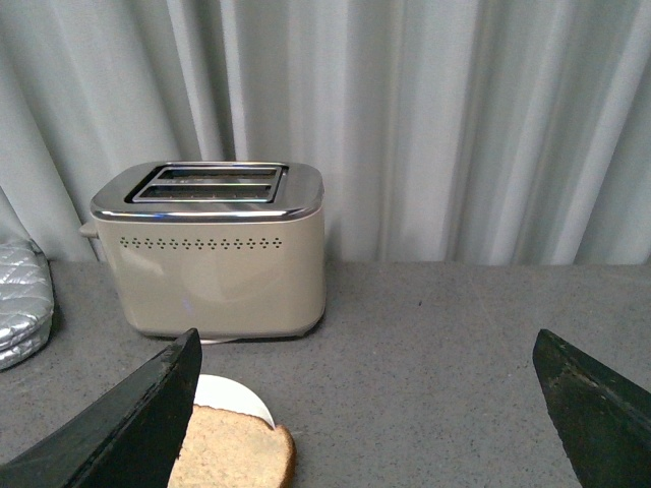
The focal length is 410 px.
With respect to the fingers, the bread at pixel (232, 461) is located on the left.
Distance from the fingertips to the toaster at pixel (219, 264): 349 mm.
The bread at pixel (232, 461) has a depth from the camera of 344 mm.
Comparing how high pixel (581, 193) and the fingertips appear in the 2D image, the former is higher.
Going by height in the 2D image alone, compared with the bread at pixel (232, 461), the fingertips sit higher.
